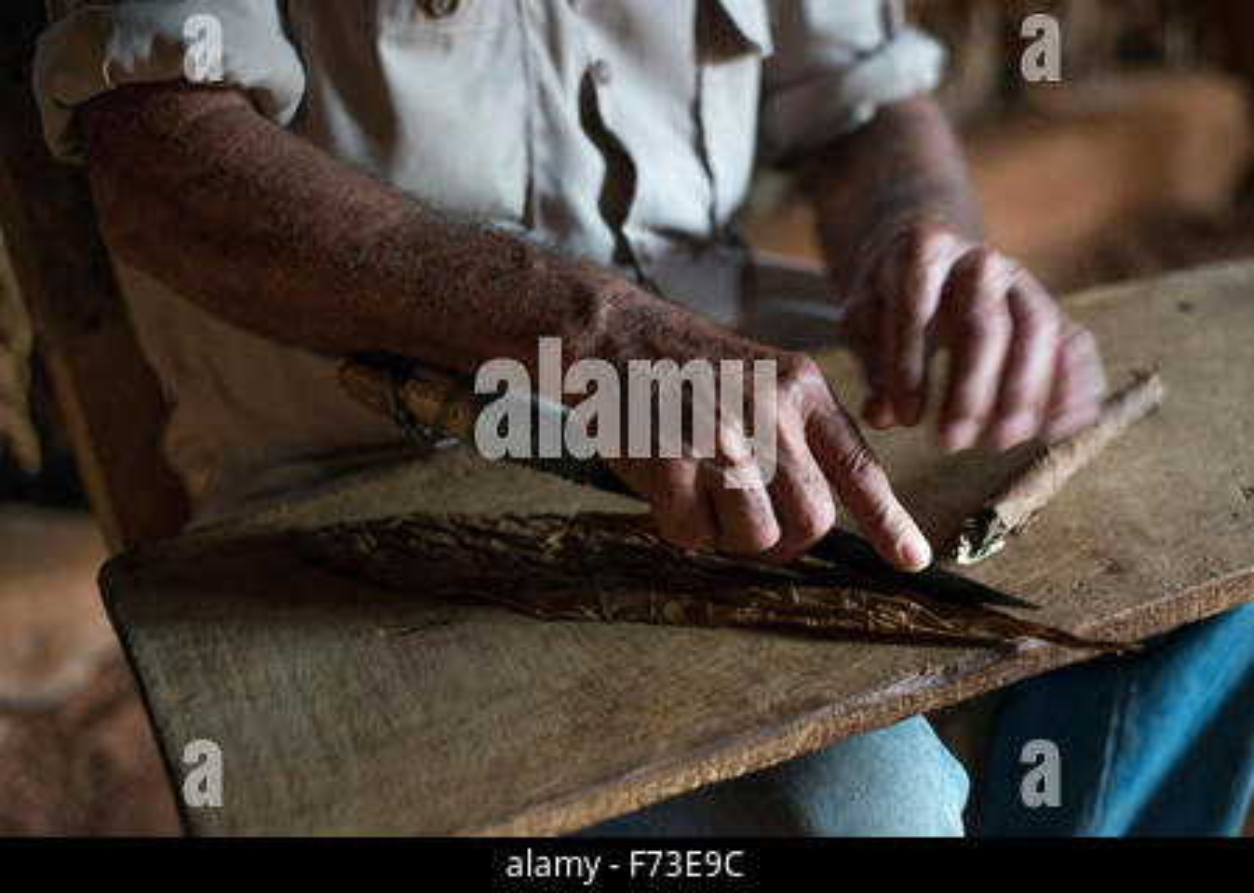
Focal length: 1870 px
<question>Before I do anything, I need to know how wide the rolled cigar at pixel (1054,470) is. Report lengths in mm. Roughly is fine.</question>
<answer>15 millimetres</answer>
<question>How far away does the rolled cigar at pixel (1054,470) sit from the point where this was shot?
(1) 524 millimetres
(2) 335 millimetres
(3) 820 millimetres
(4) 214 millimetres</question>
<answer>(3) 820 millimetres</answer>
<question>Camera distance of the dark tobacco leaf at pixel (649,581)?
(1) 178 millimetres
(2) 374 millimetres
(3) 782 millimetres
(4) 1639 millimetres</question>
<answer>(3) 782 millimetres</answer>
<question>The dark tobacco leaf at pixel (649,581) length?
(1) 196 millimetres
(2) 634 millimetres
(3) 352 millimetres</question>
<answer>(3) 352 millimetres</answer>
